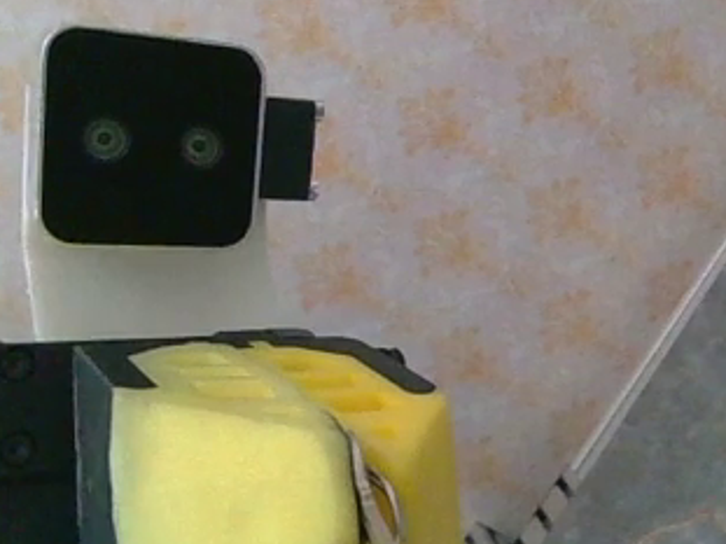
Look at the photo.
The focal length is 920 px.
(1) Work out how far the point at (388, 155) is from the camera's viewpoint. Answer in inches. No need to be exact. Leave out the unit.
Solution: 27
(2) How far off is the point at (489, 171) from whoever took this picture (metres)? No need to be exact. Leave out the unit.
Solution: 0.70
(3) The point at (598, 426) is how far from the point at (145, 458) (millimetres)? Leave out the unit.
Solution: 633
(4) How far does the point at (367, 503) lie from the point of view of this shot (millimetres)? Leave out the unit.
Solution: 107
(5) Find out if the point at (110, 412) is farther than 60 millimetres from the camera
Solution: Yep
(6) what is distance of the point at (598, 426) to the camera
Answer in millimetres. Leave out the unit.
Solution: 708
